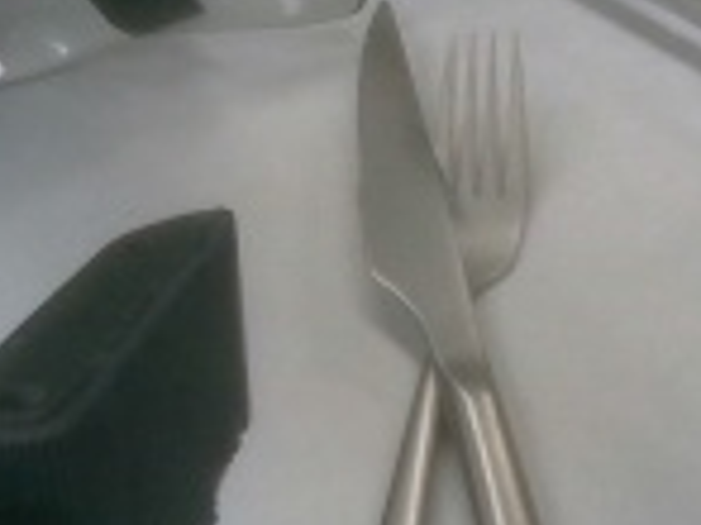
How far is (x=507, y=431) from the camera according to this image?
20.4cm

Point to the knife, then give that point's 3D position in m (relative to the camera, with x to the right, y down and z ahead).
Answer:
(417, 188), at (0.016, -0.017, 0.243)

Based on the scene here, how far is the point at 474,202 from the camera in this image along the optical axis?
9.71 inches

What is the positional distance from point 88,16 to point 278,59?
0.227 feet

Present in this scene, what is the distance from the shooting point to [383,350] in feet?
0.749

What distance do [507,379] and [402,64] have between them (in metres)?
0.094

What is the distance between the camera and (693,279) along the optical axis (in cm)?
21.8

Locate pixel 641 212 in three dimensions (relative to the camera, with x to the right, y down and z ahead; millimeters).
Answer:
(68, -12, 233)

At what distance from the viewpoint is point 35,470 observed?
69mm

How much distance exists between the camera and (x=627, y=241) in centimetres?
22.9

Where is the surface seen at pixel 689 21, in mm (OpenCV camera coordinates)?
(92, -66, 269)

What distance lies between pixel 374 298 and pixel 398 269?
12mm

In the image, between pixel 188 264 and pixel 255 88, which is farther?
pixel 255 88

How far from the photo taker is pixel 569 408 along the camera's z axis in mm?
208

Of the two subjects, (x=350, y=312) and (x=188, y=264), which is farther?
(x=350, y=312)

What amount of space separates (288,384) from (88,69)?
5.51 inches

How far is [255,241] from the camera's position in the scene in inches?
10.19

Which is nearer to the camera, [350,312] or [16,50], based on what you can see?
[350,312]
